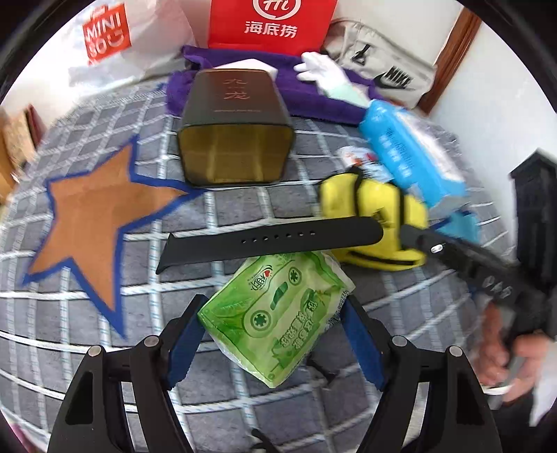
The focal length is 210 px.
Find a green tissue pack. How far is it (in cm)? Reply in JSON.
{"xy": [267, 316], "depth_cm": 9.5}
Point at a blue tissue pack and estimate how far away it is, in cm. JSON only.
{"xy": [410, 153], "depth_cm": 18.3}
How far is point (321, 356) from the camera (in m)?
0.124
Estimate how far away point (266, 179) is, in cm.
17.1
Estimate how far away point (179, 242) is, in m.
0.126
